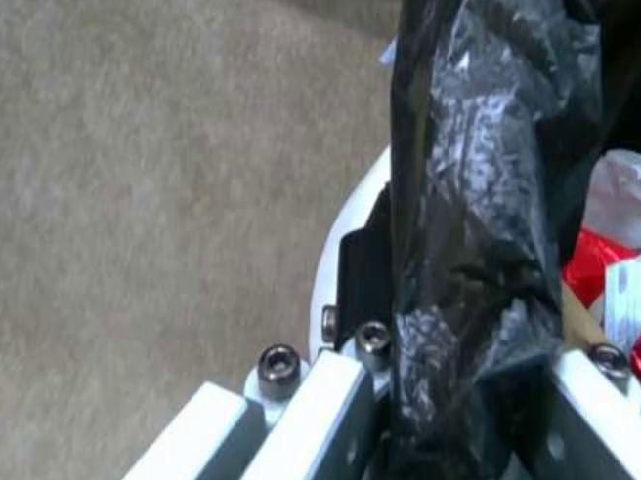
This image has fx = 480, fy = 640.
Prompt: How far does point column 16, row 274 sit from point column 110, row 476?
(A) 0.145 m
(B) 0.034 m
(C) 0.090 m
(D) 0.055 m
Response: A

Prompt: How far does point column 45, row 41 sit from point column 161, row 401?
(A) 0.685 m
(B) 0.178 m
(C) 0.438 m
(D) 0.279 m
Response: D

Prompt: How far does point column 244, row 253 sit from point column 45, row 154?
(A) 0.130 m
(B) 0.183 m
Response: B

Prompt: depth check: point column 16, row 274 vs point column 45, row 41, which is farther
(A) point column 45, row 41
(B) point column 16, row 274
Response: A

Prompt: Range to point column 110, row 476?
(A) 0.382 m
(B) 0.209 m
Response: A

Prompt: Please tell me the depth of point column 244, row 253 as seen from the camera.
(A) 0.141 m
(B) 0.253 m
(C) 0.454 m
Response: C

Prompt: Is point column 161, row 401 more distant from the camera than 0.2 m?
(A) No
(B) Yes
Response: B

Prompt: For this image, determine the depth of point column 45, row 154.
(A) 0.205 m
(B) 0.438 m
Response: B

